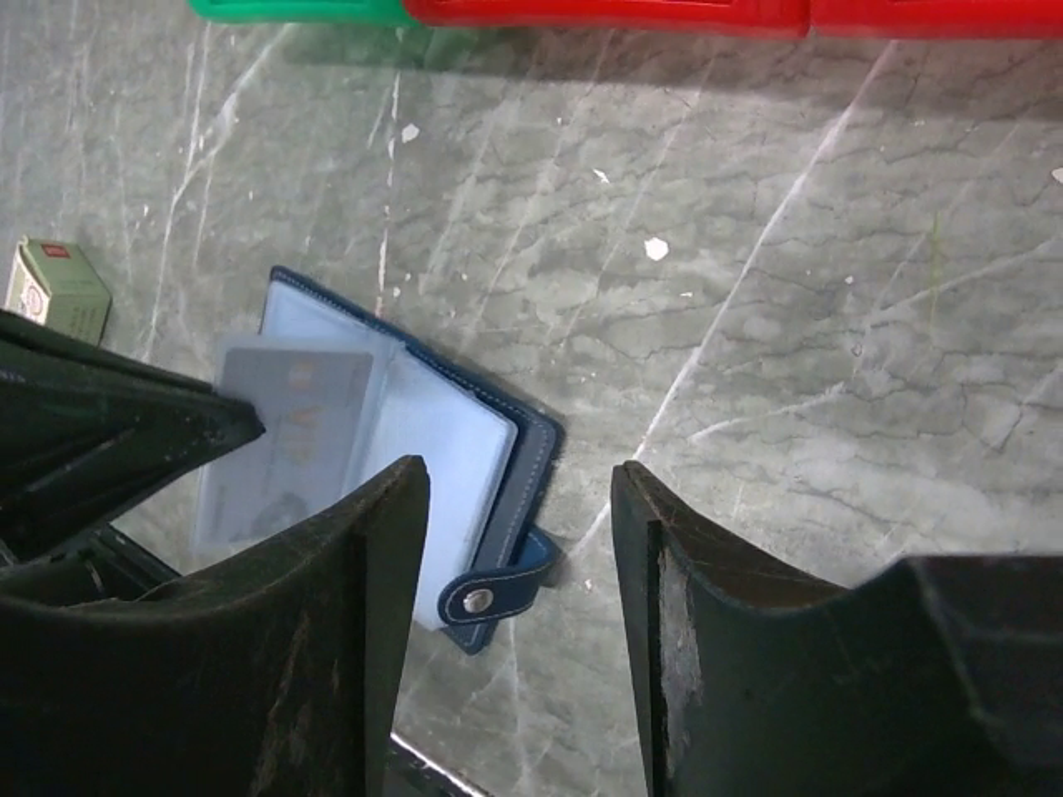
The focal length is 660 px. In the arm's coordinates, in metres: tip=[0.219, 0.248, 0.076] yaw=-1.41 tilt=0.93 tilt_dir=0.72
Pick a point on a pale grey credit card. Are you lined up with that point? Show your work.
Pale grey credit card: pixel (291, 435)
Going straight down, the gripper lands at: (658, 424)
Offset right in the image: about -0.129 m
Offset up in the image: about -0.013 m
Image right, in the arm's axes = (cos(yaw), sin(yaw)) = (cos(-1.41), sin(-1.41)) = (0.160, -0.987)
Image up, in the arm's axes = (-sin(yaw), cos(yaw)) = (0.987, 0.160)
Move = offset right * image right + offset up * image up = -0.129 * (0.160, -0.987) + (-0.013) * (0.987, 0.160) = (-0.033, 0.125) m
Goal = tip + move = (0.219, 0.248) + (-0.033, 0.125) = (0.186, 0.373) m
Length of the move = sqrt((-0.033)^2 + 0.125^2) = 0.129 m
Lined up (within 0.02 m)? 0.129 >= 0.02, so no
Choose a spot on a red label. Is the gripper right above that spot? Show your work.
Red label: pixel (57, 251)
Going straight down, the gripper lands at: (658, 424)
Offset right in the image: about -0.391 m
Offset up in the image: about 0.068 m
Image right, in the arm's axes = (cos(yaw), sin(yaw)) = (cos(-1.41), sin(-1.41)) = (0.160, -0.987)
Image up, in the arm's axes = (-sin(yaw), cos(yaw)) = (0.987, 0.160)
Move = offset right * image right + offset up * image up = -0.391 * (0.160, -0.987) + 0.068 * (0.987, 0.160) = (0.005, 0.397) m
Goal = tip + move = (0.219, 0.248) + (0.005, 0.397) = (0.224, 0.645) m
Length of the move = sqrt(0.005^2 + 0.397^2) = 0.397 m
Lined up (within 0.02 m)? 0.397 >= 0.02, so no
